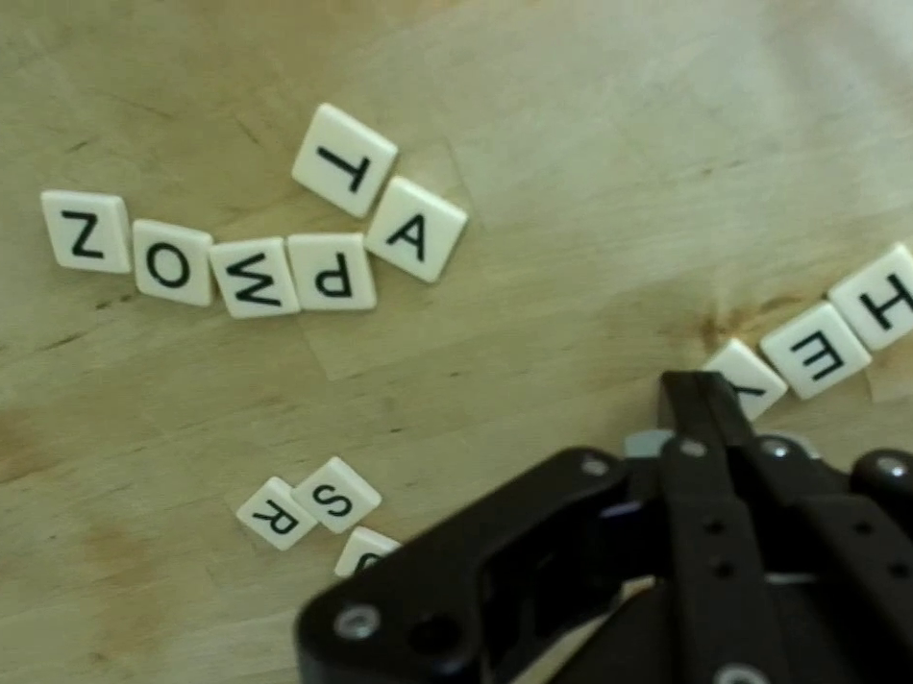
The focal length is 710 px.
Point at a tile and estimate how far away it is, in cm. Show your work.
Position in the image: (814, 352)
Endpoints: (779, 373), (849, 330)
Span in pixels = sqrt((849 - 779)^2 + (373 - 330)^2) = 82 px
Real span ≈ 1.8 cm
Distance from the camera = focal length * real span / span in pixels = 710 * 1.8 / 82 = 15.6 cm
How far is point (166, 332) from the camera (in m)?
0.185
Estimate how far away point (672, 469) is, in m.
0.121
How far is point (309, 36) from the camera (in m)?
0.149
